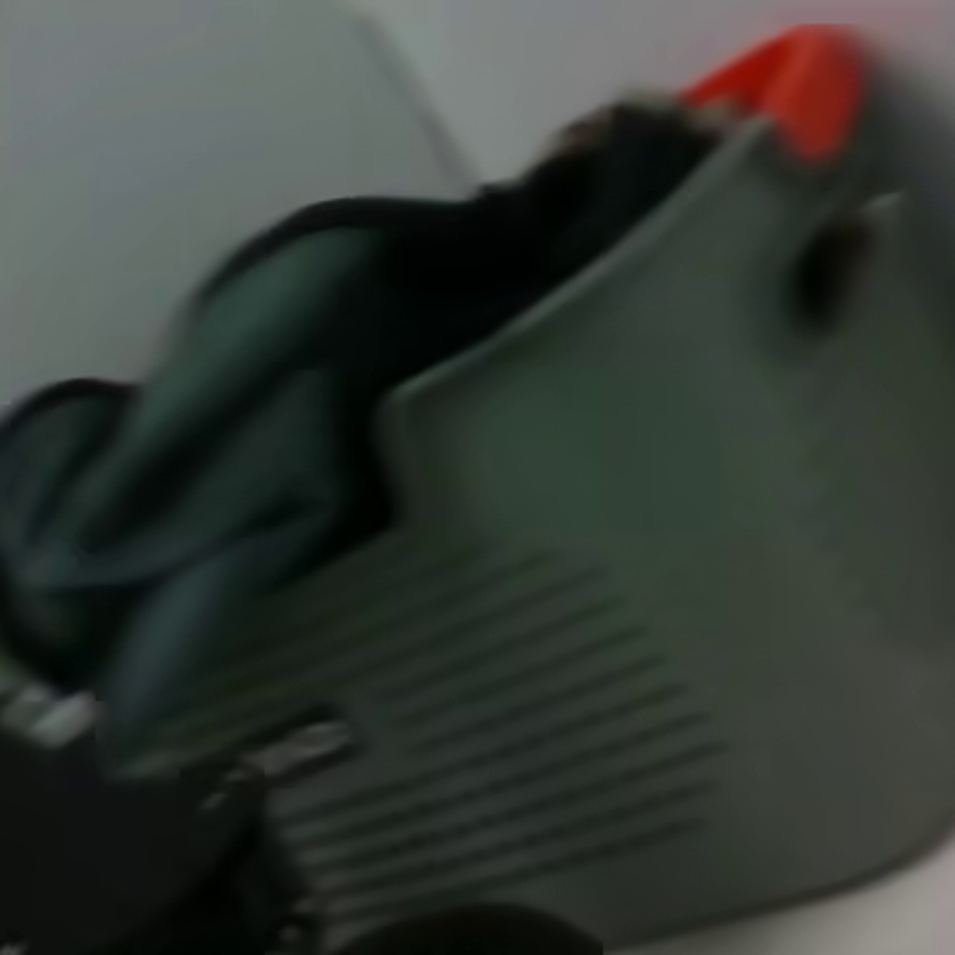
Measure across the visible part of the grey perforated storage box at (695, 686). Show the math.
True size ≈ 19.2 cm
Edge pixels: (444, 365), (848, 882)
Apparent size = √((848 - 444)² + (882 - 365)²) = 656 px
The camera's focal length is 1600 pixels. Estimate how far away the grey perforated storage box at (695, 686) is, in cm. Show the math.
Depth = focal length × true size / apparent size = 1600 × 19.2 / 656 = 46.8 cm
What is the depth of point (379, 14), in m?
0.799
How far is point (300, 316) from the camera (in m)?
0.466
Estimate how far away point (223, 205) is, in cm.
79.4
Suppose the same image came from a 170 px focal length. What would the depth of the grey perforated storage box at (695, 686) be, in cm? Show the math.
Depth = focal length × true size / apparent size = 170 × 19.2 / 656 = 5.0 cm
